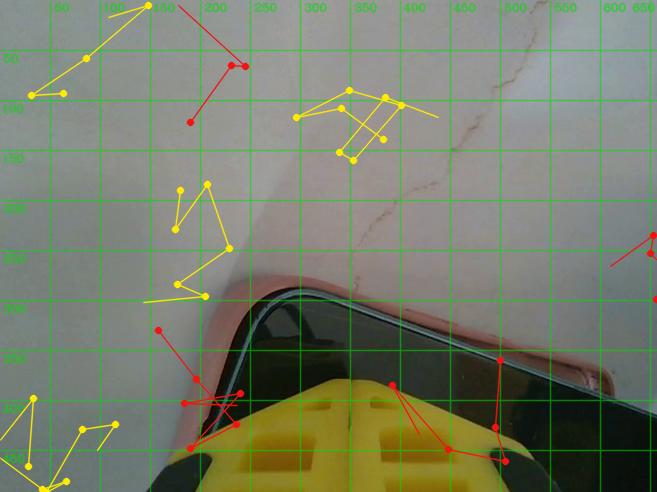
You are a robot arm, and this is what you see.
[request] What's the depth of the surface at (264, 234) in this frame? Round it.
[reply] 10 cm.
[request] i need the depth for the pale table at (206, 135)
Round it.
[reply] 10 cm.
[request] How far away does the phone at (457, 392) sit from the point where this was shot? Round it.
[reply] 11 cm.
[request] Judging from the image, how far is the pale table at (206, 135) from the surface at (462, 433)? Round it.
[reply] 8 cm.
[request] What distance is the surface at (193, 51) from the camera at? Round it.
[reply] 10 cm.
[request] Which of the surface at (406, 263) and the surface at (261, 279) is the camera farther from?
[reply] The surface at (406, 263).
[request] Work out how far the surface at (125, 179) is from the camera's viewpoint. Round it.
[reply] 9 cm.
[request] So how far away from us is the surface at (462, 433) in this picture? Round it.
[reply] 7 cm.
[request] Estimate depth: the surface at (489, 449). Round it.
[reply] 6 cm.
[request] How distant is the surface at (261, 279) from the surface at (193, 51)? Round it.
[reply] 5 cm.
